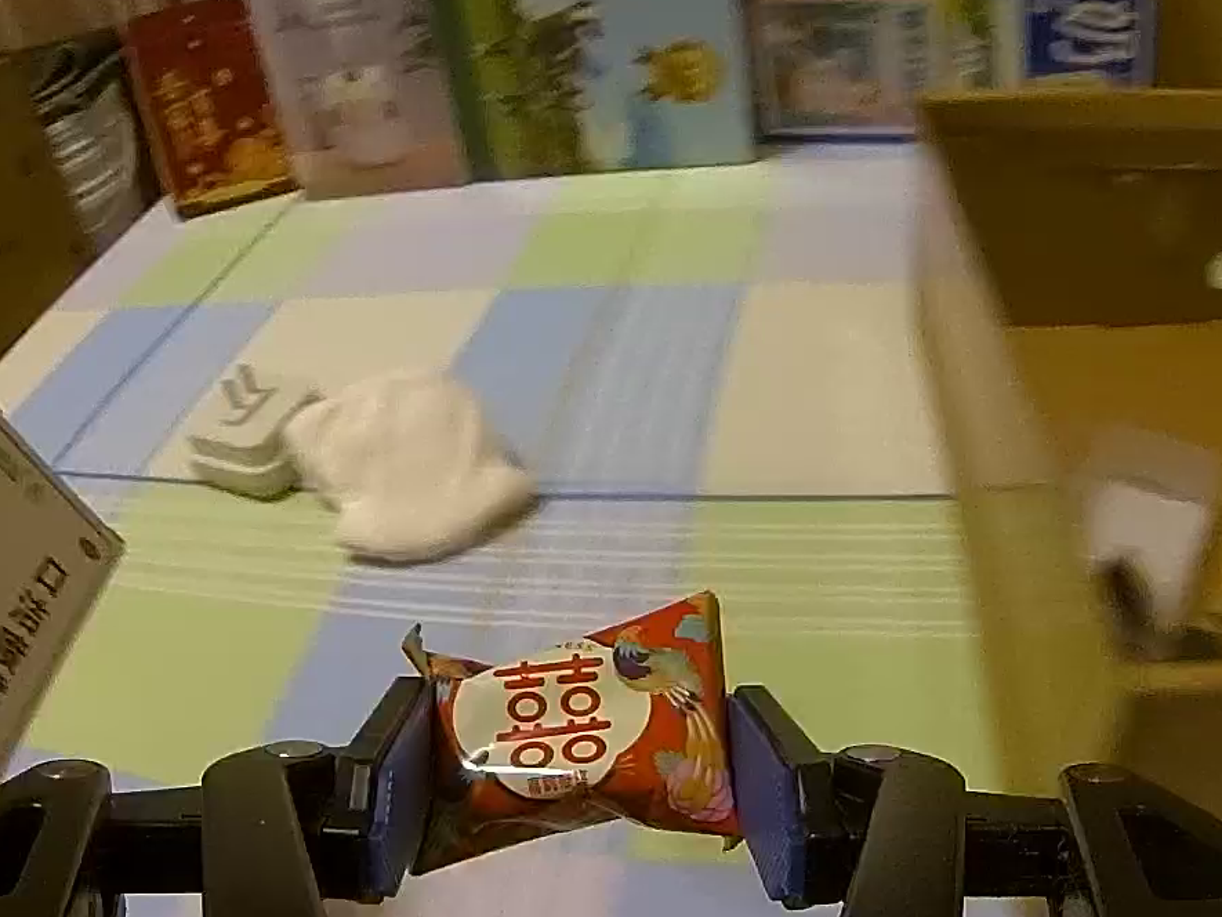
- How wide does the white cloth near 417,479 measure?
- roughly 3.0 inches
